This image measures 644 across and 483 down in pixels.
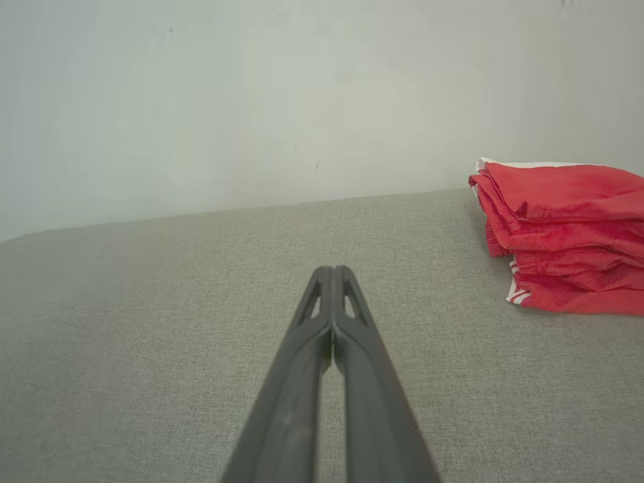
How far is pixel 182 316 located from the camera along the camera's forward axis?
337 mm

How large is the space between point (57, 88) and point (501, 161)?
784mm

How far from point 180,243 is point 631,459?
506mm

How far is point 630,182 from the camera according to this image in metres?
0.300

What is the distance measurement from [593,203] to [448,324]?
15.2cm

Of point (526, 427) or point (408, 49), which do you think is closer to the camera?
point (526, 427)

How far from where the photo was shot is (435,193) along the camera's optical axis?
45.6 cm

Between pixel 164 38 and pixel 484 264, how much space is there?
0.574 meters

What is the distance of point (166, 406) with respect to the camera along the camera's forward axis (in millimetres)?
254

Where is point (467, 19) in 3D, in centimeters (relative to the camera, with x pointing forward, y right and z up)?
(47.3, 20.6, 31.7)

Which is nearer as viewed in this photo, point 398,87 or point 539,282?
point 539,282

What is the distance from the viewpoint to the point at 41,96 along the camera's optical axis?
615 millimetres

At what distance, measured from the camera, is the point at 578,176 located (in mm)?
320

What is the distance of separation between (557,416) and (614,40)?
0.558 metres

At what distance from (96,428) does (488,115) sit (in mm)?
635

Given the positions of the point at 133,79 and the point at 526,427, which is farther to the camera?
the point at 133,79

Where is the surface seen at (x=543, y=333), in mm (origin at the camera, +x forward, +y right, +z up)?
(240, 173, -71)

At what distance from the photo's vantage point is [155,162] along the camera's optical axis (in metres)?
0.655

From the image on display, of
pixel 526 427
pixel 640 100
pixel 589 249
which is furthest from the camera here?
pixel 640 100

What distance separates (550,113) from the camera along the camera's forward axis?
516mm

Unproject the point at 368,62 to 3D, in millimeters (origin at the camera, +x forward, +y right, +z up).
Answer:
(521, 71, 273)

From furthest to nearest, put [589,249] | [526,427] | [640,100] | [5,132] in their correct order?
[5,132]
[640,100]
[589,249]
[526,427]

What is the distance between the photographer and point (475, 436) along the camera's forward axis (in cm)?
18.5
